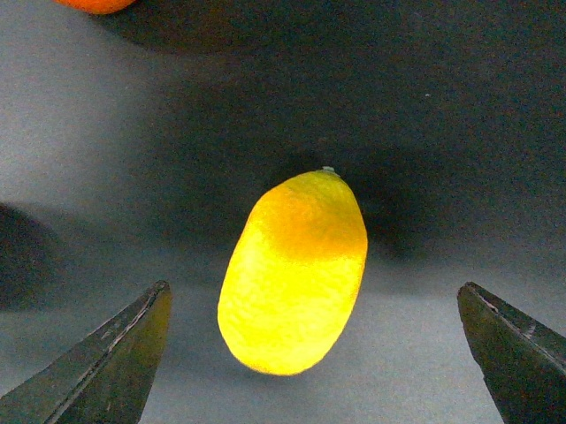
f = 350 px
(1) Give the straight-line distance between the lemon at pixel (294,275) and the tool tip.
Solution: 0.7 inches
